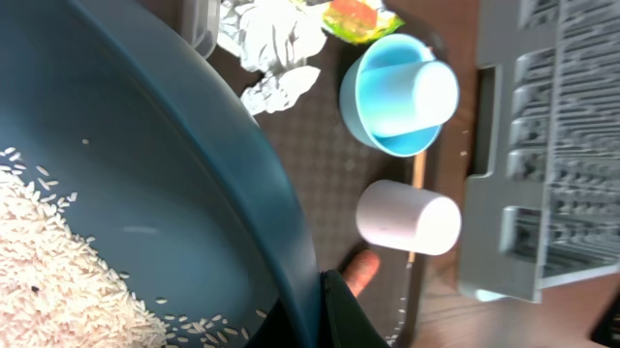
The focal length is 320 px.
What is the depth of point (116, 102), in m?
0.097
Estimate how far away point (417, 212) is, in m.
0.288
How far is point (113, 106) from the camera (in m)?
0.098
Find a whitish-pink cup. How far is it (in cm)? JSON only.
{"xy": [408, 217], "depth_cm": 29.3}
